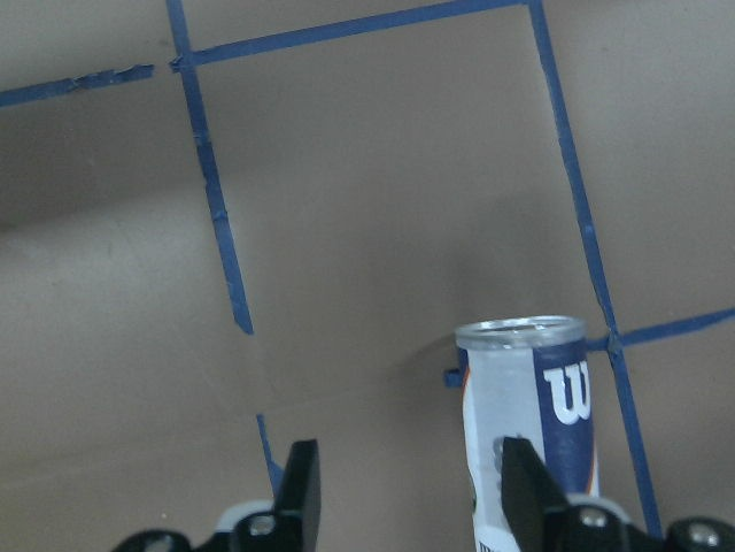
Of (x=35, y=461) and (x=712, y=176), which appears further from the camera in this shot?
(x=712, y=176)

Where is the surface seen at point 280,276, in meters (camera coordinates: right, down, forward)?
(-0.062, 0.003, 0.351)

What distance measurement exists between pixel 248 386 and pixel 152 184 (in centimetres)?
14.7

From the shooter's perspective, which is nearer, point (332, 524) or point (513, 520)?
point (513, 520)

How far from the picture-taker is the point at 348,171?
356 mm

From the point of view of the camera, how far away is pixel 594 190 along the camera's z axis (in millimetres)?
365

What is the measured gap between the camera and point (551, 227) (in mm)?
362

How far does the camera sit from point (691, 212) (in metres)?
0.368

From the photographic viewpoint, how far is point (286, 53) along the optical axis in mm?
356

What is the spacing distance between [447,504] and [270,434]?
0.126m

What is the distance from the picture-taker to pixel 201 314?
347 millimetres

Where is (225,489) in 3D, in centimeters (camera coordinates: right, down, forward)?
(-9.6, 14.1, 34.4)

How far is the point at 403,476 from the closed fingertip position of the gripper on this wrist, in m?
0.206

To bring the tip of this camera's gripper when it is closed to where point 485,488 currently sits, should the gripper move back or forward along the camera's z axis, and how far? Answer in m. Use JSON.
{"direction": "forward", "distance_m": 0.142}

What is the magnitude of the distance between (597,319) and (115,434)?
0.328m

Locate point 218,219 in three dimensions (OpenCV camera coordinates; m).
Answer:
(-0.102, -0.035, 0.350)

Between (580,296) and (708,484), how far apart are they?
0.517 ft

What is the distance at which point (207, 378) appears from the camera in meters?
0.346

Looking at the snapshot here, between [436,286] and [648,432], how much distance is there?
0.578 ft

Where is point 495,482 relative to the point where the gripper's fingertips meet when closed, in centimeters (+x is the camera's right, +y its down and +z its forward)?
(5.7, 5.7, 13.7)

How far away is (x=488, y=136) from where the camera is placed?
0.362 metres

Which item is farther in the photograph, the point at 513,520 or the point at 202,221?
the point at 202,221

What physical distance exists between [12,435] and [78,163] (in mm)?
180

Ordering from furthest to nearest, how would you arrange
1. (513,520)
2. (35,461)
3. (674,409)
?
(674,409), (35,461), (513,520)

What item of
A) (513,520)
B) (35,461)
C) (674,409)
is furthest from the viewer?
(674,409)

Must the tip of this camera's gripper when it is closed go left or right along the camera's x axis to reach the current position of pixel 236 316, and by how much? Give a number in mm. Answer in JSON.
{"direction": "left", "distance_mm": 102}

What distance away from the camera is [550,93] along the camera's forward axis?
365 millimetres
